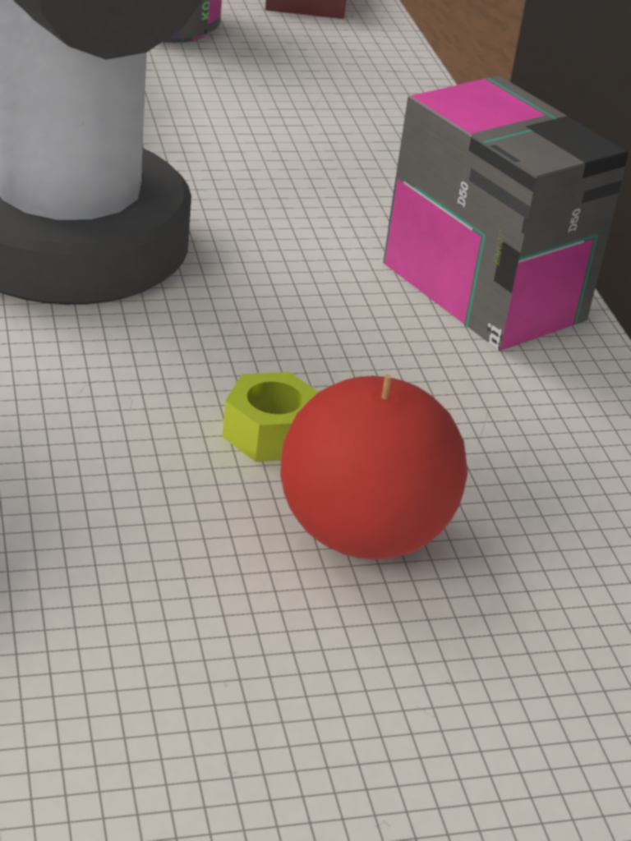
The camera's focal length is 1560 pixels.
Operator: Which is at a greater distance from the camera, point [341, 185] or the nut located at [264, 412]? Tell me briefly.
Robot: It's point [341, 185].
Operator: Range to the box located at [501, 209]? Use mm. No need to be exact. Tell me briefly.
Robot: The camera is 743 millimeters from the box located at [501, 209].
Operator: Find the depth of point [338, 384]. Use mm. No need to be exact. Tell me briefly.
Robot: Approximately 624 millimeters.
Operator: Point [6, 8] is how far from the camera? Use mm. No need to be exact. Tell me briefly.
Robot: Around 713 millimeters.
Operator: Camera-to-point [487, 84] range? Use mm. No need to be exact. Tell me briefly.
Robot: The camera is 796 millimeters from point [487, 84].
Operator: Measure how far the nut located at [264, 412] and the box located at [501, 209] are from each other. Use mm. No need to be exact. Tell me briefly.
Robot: That's roughly 161 millimeters.
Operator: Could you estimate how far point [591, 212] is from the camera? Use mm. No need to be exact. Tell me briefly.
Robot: 758 millimeters, roughly.
